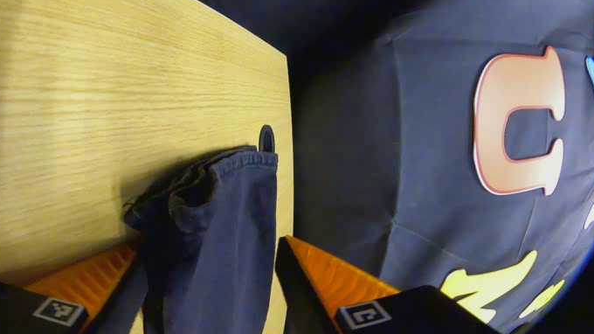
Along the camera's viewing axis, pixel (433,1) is 36.8 cm out.
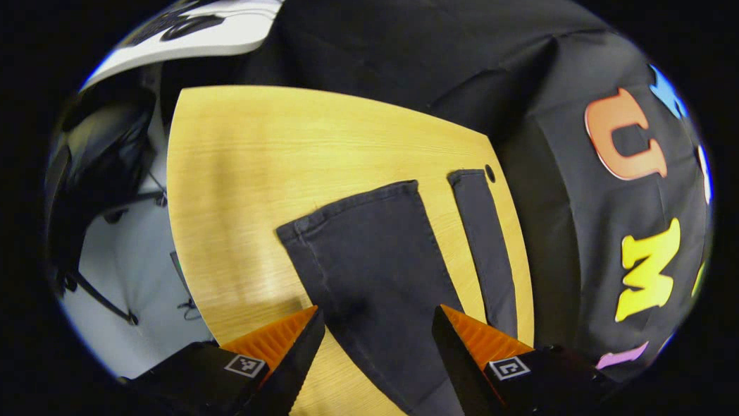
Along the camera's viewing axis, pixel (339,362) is 16.7 cm out.
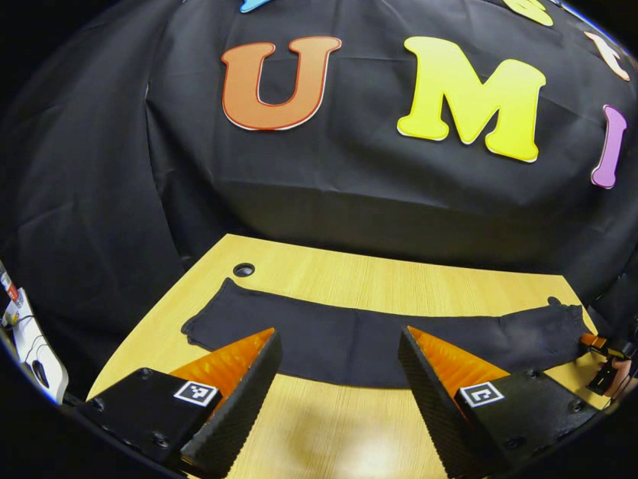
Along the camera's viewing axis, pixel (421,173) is 49.9 cm out.
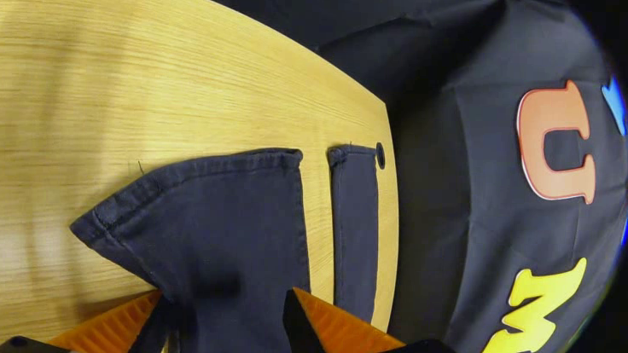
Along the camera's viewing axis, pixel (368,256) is 42.5 cm out.
